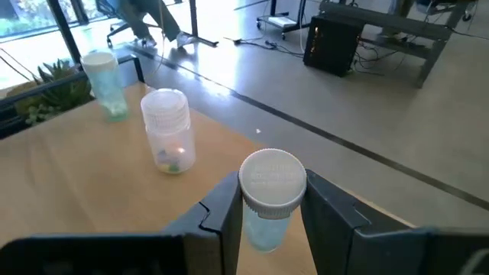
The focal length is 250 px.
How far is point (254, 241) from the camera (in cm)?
13.2
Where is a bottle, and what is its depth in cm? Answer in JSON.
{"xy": [163, 103], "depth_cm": 16.9}
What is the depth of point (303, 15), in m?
3.215
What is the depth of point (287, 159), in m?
0.099
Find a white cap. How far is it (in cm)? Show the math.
Pixel: (272, 171)
Edges: (272, 149), (272, 218)
Apparent span = 218 - 149 = 69 px
Real span ≈ 2.7 cm
Distance from the camera = focal length * real span / apparent span = 250 * 2.7 / 69 = 9.8 cm
